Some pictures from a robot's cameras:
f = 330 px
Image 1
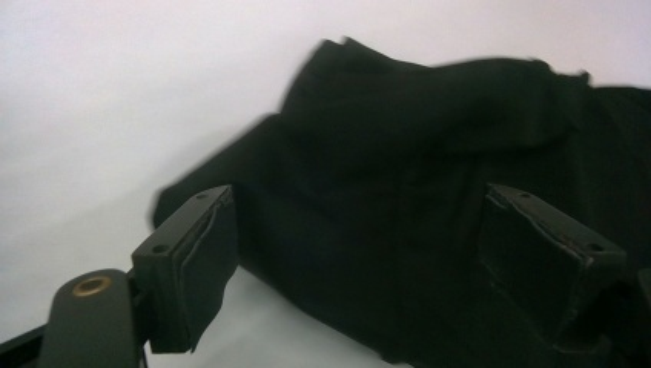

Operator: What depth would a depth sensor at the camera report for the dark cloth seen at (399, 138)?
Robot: 16.5 cm
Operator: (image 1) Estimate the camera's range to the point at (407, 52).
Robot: 22.1 cm
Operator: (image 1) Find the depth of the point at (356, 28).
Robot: 22.1 cm
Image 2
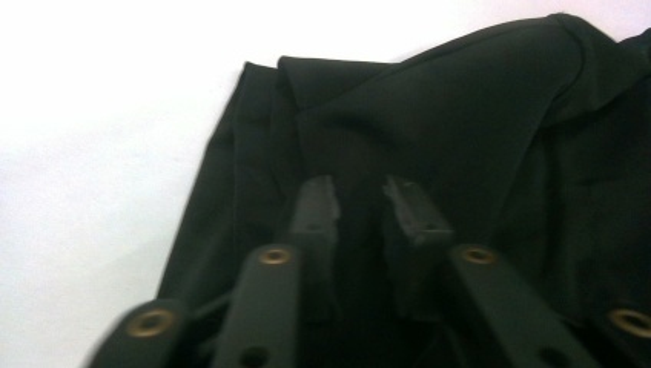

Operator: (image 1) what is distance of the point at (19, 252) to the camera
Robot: 12.6 cm
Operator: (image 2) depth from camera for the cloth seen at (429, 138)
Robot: 12.9 cm
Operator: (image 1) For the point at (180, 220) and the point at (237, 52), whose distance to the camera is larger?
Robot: the point at (237, 52)
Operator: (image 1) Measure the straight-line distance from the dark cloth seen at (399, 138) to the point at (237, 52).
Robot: 10.5 cm
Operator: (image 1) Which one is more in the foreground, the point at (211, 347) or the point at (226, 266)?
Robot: the point at (226, 266)
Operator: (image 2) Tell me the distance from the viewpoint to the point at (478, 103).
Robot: 14.7 cm
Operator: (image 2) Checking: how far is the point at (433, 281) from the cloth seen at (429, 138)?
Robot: 6.9 cm
